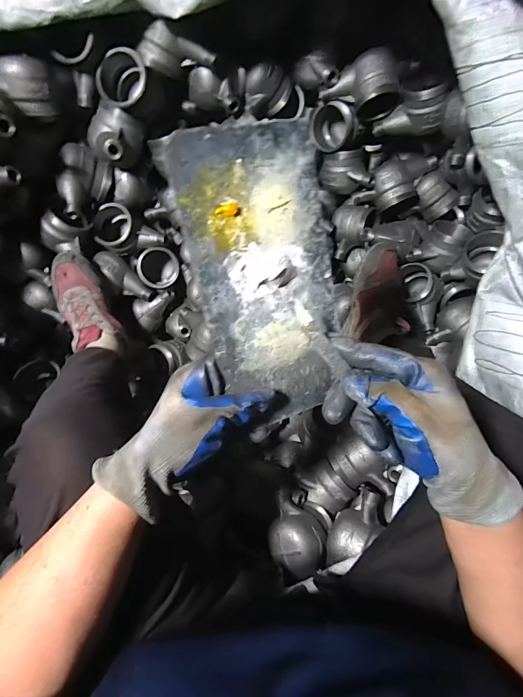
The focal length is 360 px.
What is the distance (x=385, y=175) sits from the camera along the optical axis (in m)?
0.677

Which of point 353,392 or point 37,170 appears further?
point 37,170

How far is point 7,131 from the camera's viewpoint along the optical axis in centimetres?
46.3

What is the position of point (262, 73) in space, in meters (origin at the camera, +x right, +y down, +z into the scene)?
(0.002, -0.458, 0.604)

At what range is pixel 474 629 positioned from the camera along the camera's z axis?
0.297m

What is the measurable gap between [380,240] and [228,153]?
47.2 centimetres

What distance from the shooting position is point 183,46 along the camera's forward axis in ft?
1.734

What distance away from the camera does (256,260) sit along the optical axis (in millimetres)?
289

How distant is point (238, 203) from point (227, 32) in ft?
1.487

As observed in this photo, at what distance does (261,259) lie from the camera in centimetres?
29.0

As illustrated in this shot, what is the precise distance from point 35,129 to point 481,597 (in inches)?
30.80

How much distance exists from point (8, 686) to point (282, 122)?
0.423 metres

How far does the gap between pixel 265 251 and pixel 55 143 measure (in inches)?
20.43

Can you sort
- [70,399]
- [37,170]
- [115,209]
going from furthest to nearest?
[115,209] → [37,170] → [70,399]

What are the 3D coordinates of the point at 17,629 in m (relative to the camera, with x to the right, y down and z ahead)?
(-0.159, 0.184, 0.237)

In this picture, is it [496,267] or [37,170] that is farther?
[37,170]

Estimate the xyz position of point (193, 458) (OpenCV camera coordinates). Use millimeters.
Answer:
(-50, 82, 270)

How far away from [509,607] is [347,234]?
24.68 inches

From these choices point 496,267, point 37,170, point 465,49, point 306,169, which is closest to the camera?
point 306,169

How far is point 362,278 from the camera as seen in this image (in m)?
0.666

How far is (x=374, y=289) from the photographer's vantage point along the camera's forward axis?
25.96 inches

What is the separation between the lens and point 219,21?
0.529 meters

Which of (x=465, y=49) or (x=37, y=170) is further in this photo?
(x=37, y=170)
